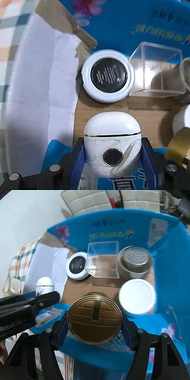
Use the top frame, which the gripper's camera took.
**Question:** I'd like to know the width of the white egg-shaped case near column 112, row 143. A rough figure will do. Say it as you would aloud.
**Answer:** forty-five millimetres

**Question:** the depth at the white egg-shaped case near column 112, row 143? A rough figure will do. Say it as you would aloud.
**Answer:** one hundred four millimetres

